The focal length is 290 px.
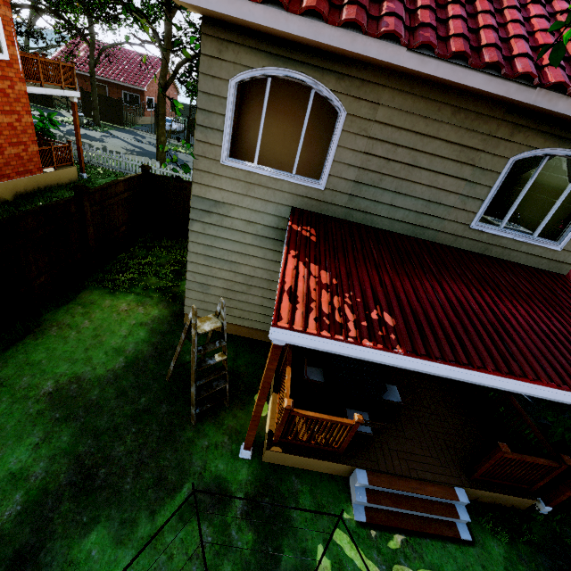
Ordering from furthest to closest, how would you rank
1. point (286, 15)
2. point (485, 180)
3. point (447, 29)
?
point (485, 180)
point (447, 29)
point (286, 15)

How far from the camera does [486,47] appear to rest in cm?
411

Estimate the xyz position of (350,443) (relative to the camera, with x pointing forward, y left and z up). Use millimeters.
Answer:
(5223, -1183, -2897)

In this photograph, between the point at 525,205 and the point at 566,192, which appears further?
the point at 525,205

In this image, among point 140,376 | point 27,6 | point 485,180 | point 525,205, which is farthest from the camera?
point 27,6

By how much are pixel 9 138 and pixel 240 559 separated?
14130mm

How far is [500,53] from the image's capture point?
4.09 m

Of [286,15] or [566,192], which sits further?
[566,192]

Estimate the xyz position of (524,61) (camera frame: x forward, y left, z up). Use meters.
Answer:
(4.10, -3.43, 3.22)

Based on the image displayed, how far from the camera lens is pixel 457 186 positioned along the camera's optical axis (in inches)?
209

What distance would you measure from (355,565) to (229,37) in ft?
26.4

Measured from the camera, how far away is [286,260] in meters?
4.21

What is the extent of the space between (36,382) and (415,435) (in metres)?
7.27

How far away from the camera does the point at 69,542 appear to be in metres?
3.62

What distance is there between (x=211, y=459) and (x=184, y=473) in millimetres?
445

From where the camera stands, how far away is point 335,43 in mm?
4000

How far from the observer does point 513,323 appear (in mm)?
4262

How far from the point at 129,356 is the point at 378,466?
5.38 m

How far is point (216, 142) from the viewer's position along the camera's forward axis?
5.15m

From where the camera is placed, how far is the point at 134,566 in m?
3.57

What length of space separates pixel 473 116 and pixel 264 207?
3.88m

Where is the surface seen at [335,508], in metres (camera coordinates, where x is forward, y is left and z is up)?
(4.63, -0.82, -3.61)

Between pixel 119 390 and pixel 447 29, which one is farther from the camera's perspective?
pixel 119 390
